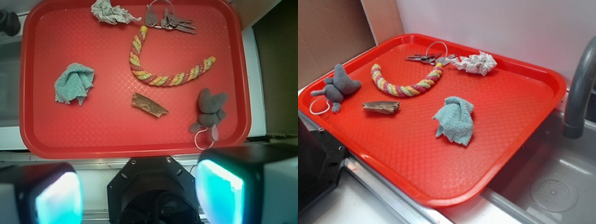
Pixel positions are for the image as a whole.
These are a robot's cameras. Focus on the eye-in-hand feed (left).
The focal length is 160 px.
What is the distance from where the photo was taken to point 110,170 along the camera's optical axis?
26.6 cm

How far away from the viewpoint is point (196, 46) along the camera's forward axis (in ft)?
0.96

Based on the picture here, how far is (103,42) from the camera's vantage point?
0.28 m

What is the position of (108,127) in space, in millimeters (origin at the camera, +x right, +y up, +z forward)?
(-69, -27, 269)

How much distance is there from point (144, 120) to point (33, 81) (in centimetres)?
20.9

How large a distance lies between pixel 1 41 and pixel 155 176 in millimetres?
383

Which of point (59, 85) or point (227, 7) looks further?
point (227, 7)

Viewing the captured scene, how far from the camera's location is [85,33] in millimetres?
279

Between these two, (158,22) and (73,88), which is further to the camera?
(158,22)

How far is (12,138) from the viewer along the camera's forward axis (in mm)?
259

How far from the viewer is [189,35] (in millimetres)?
295

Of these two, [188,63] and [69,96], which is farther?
[188,63]

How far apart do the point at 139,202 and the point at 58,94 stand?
20.6 cm

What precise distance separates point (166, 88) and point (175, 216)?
191 mm

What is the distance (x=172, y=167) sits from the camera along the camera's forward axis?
10.15 inches

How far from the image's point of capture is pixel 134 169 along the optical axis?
0.839ft

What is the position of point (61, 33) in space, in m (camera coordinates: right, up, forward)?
(-0.159, 0.145, 0.276)

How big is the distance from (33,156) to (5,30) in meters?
0.24

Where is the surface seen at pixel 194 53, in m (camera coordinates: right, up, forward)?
(0.084, 0.107, 0.292)

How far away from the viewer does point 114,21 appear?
0.892 ft

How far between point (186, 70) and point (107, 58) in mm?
143
